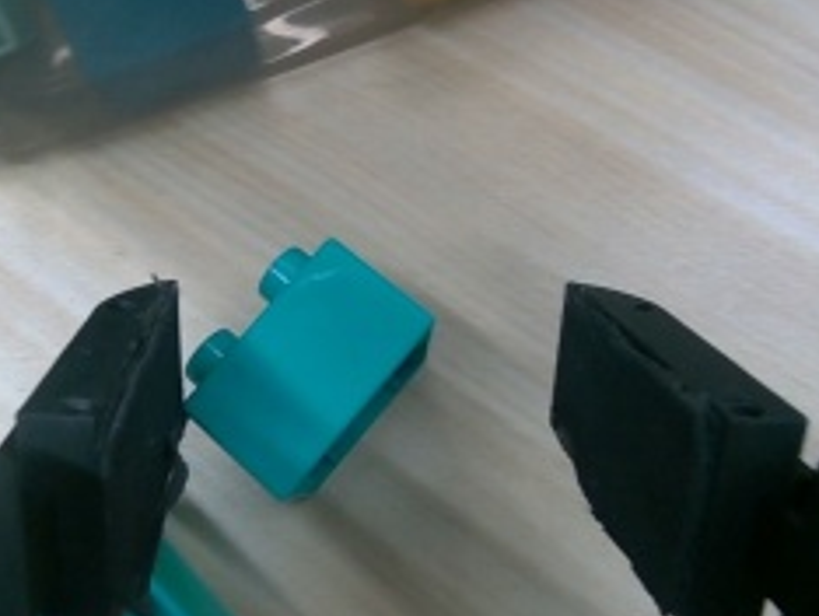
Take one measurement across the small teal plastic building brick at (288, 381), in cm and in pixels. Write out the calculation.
True span ≈ 3.0 cm
Edge pixels: (228, 452), (381, 274)
Span in pixels = √((381 - 228)² + (452 - 274)²) = 235 px
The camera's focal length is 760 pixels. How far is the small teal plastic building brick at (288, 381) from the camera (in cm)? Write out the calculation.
Depth = focal length × true span / span in pixels = 760 × 3.0 / 235 = 9.7 cm
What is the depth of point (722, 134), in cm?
13.6
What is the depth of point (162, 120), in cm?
14.9
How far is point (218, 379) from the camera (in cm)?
9.6
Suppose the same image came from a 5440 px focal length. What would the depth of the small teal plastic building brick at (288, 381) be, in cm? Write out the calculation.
Depth = focal length × true span / span in pixels = 5440 × 3.0 / 235 = 69.4 cm
